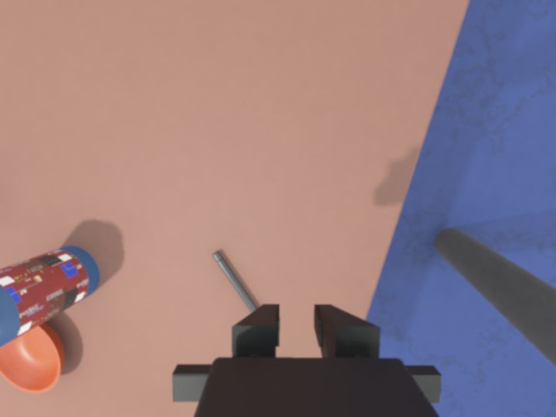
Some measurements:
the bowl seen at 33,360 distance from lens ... 13.7 in
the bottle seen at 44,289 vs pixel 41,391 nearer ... the bottle seen at 44,289
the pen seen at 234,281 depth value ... 10.8 in
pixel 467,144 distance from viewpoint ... 30.9 in
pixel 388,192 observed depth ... 9.5 in
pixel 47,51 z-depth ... 10.8 in
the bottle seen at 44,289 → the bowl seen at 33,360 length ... 6.7 in
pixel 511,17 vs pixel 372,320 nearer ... pixel 511,17
